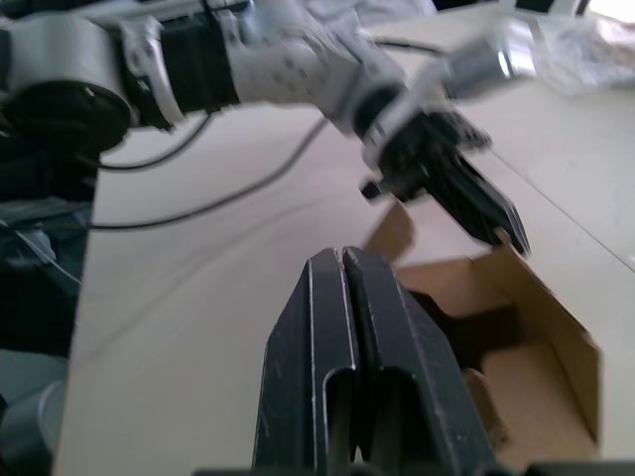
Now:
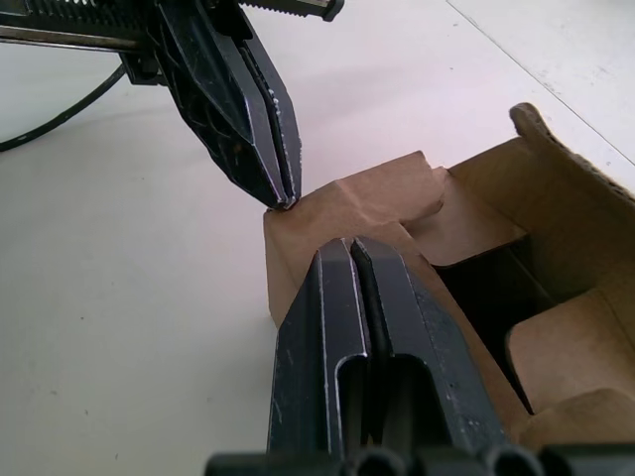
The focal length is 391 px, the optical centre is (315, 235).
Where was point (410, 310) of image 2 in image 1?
on the gripper
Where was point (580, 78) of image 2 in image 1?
[565, 169]
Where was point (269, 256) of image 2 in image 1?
hidden
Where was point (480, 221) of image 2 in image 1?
[479, 302]
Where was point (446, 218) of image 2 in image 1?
[457, 302]
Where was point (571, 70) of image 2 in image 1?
[556, 162]
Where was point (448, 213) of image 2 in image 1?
[458, 298]
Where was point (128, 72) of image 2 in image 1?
moved
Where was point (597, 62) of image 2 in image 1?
[578, 154]
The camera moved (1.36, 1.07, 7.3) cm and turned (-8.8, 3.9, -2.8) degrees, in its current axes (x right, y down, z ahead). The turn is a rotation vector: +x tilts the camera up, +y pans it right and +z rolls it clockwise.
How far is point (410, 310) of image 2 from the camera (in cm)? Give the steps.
In image 1: it moves with the camera, so can't triangulate
Depth ~ 6.7 cm
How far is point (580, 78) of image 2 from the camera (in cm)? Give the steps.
In image 1: (565, 169)
Lens distortion: small
Corrected for the turn = (565, 169) rotated by (8.8, -3.9, 2.8) degrees = (541, 121)
Disparity in y = 121 - 78 = 43 px
Pixels from centre = 121 - 235 = -114 px
Depth = (focal length * move down - pixels from centre * move ahead) / disparity = (391 * 1.07 - (-114) * 7.3) / 43 = (418.37 - (-832.2)) / 43 = 1250.57 / 43 = 29.1 cm
